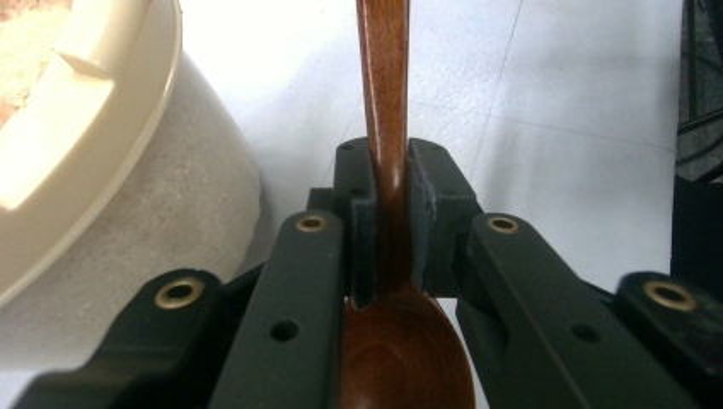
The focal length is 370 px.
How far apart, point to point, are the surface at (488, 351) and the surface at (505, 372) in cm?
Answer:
They're about 0.7 centimetres apart.
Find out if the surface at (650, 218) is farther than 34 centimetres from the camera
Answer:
Nope
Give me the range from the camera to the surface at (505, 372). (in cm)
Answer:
It's 6.5 centimetres away.
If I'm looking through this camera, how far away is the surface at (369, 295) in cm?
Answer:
8.9 centimetres or so.
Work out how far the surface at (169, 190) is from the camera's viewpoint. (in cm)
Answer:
14.4 centimetres.
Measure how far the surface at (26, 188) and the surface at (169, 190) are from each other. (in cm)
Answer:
Straight line: 5.2 centimetres.
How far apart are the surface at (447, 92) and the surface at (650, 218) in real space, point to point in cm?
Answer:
Looks like 14.5 centimetres.
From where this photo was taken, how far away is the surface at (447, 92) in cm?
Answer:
Around 26.4 centimetres.
